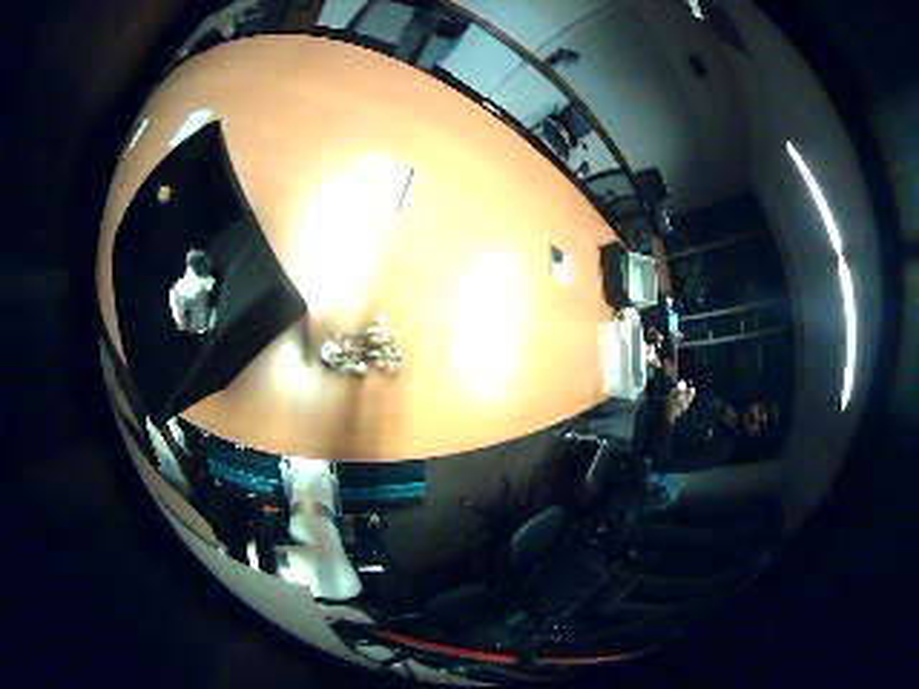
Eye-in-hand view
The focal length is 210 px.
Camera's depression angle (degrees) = 59°
